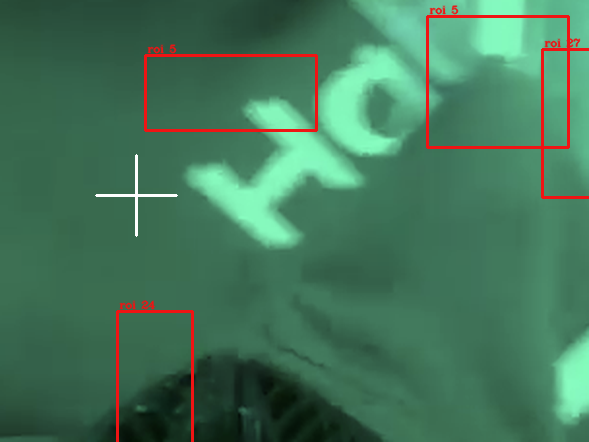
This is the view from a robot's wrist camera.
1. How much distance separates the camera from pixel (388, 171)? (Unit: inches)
5 inches
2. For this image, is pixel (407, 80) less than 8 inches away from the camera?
yes
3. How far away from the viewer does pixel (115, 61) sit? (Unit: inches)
5 inches
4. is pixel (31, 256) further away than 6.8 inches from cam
no
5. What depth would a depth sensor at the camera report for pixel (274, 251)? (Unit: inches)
6 inches
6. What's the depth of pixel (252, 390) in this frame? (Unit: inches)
5 inches
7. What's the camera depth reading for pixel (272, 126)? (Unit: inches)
5 inches
